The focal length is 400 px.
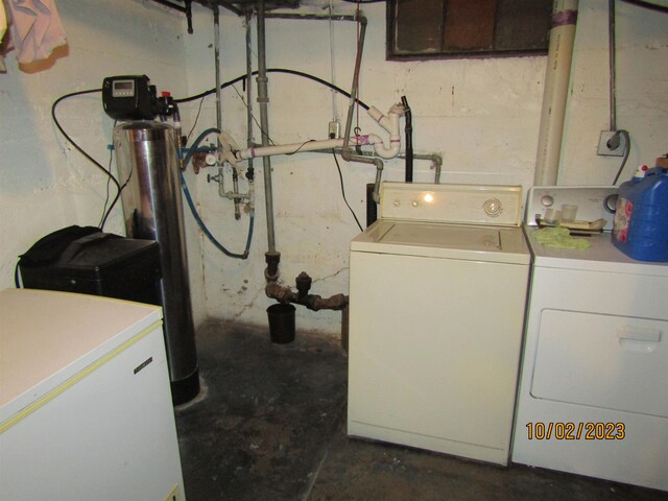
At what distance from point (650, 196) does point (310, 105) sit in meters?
1.68

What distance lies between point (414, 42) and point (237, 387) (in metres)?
2.05

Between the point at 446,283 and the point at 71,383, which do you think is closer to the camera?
the point at 71,383

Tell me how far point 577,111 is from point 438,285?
124 centimetres

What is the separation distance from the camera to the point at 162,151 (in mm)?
1760

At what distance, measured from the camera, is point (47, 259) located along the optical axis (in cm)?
143

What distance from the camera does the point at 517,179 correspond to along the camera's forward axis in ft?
6.95

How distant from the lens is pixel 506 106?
204 centimetres

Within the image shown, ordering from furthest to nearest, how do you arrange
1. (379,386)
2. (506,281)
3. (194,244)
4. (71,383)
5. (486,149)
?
(194,244)
(486,149)
(379,386)
(506,281)
(71,383)

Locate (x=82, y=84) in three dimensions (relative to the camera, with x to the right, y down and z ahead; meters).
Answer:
(-1.13, -0.75, 1.79)

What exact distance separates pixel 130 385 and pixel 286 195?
162 cm

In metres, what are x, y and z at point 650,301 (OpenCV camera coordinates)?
(1.05, 0.17, 1.32)

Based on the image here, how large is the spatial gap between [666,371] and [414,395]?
0.87 meters

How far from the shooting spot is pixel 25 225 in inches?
62.1

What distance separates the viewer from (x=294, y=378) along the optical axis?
7.29 ft

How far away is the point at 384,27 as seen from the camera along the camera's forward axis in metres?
2.10

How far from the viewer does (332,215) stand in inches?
96.7

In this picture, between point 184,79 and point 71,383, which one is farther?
point 184,79

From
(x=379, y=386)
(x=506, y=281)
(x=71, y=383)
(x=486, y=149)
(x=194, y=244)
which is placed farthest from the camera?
(x=194, y=244)

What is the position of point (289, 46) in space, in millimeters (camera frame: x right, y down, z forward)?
(-251, -1156, 2262)

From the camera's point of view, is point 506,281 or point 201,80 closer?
point 506,281

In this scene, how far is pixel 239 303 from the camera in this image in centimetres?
279

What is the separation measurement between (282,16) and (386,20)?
1.87 ft
